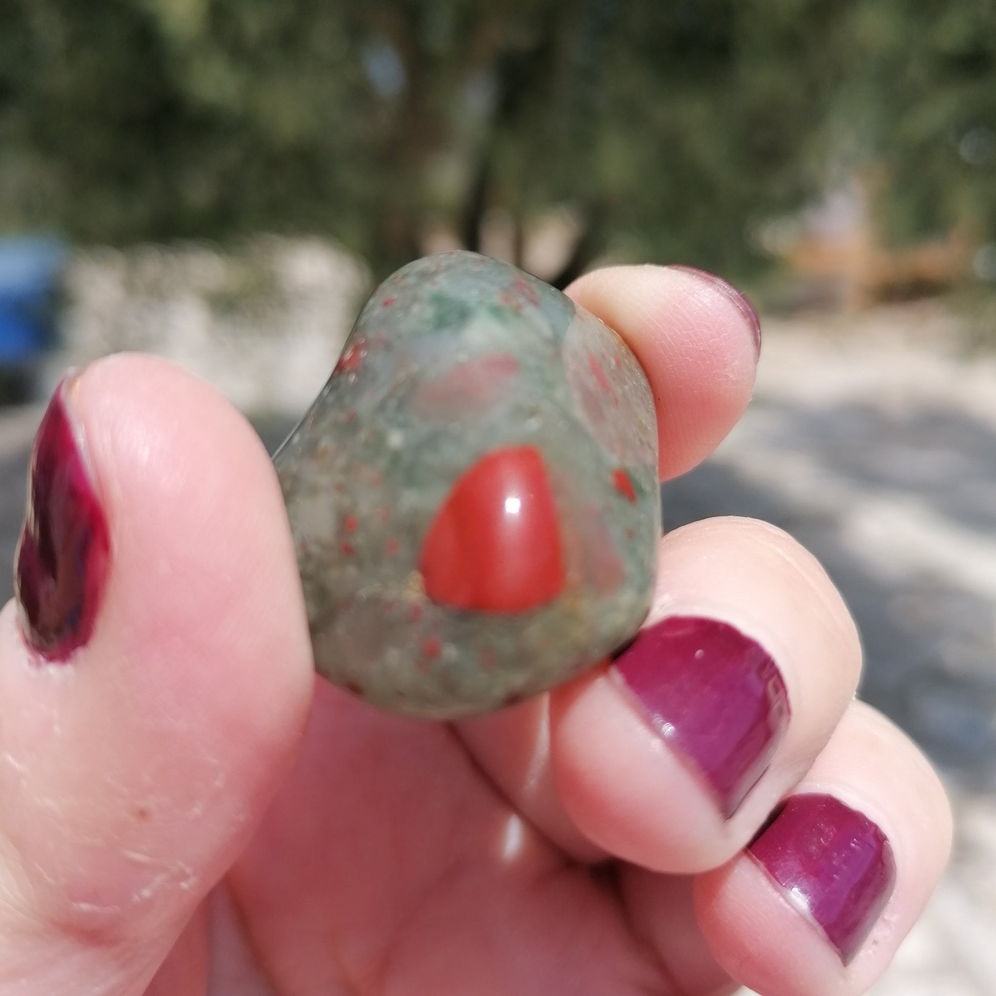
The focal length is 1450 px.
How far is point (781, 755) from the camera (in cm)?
10.0
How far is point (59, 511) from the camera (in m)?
0.085
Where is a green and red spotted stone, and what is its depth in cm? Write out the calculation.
Position in the image: (473, 491)
Edge pixels: (445, 718), (501, 264)
Apparent span = √((501 − 445)² + (718 − 264)²) = 457 px
Real span ≈ 2.8 cm
Distance = focal length × real span / apparent span = 1450 × 2.8 / 457 = 8.9 cm
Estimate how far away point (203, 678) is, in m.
0.084
